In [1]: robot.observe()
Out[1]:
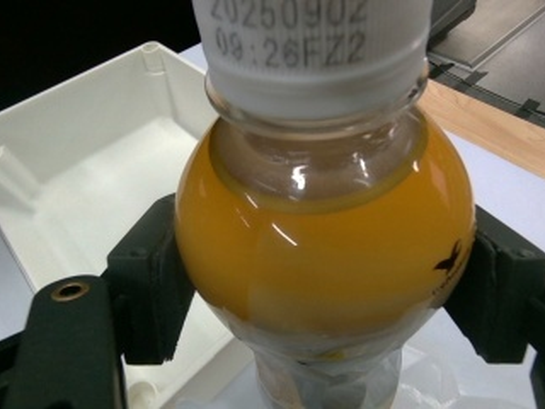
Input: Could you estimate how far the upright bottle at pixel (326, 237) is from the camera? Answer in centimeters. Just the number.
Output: 6.1
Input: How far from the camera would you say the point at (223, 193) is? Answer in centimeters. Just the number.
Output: 6.9
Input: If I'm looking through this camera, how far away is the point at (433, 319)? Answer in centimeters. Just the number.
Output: 25.4
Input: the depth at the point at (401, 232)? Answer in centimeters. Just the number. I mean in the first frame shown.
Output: 6.2
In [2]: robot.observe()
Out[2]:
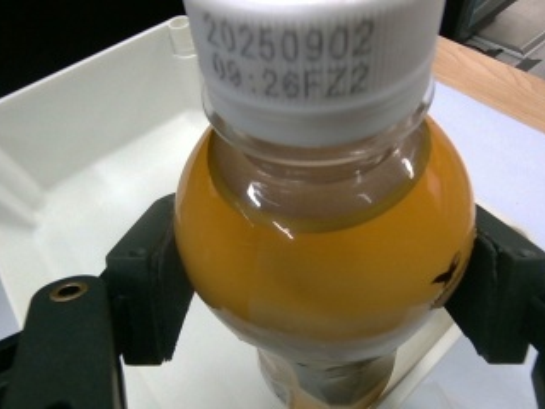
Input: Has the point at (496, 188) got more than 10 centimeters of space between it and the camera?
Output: Yep
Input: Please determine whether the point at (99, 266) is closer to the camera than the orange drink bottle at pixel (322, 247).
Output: Nope
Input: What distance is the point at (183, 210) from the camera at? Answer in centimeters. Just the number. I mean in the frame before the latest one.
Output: 7.7
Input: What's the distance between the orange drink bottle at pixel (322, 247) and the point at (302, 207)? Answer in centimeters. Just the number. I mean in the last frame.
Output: 0.8
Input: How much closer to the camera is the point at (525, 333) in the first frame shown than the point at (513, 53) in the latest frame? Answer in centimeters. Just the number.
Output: 137.1
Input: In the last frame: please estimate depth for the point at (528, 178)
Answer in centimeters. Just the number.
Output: 26.3
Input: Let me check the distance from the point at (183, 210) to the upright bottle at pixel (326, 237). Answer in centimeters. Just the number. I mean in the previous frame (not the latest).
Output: 3.2
